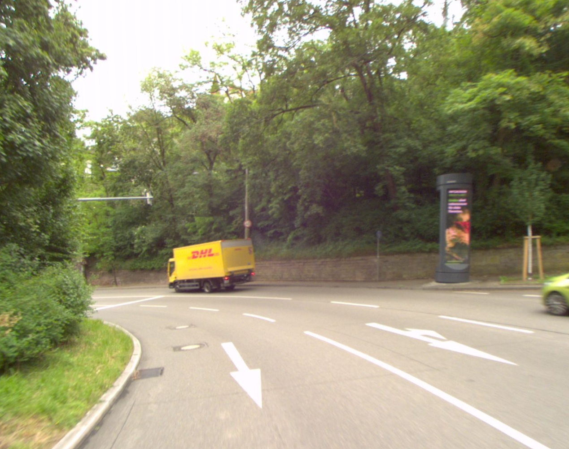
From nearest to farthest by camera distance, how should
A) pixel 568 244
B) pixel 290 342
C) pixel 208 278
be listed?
pixel 290 342 < pixel 568 244 < pixel 208 278

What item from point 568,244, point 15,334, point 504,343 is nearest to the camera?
point 15,334

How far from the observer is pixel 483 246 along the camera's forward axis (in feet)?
69.7

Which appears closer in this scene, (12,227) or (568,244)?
(12,227)

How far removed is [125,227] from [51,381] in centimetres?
3890

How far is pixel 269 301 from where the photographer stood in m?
19.2

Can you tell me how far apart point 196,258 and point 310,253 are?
26.2 ft

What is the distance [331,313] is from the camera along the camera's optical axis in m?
14.0

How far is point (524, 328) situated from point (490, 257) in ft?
43.7

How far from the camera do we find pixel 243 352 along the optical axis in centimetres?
867

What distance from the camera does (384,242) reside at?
24.6 meters

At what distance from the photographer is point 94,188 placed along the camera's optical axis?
4689 cm

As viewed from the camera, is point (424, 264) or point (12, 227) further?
point (424, 264)

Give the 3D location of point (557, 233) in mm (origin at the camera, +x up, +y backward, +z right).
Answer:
(-511, -20266, 13347)

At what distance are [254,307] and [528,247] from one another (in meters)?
14.0

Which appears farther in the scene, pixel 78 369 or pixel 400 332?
pixel 400 332

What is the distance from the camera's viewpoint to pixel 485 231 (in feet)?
71.1

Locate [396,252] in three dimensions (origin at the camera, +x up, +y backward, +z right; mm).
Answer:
(-1651, -23357, 6364)

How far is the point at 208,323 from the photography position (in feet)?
46.3

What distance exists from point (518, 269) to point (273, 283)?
15.3 metres

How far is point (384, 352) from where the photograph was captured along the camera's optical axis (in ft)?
24.8

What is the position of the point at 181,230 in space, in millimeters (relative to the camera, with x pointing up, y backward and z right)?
(-752, -40548, -10173)

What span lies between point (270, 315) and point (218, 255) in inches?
452
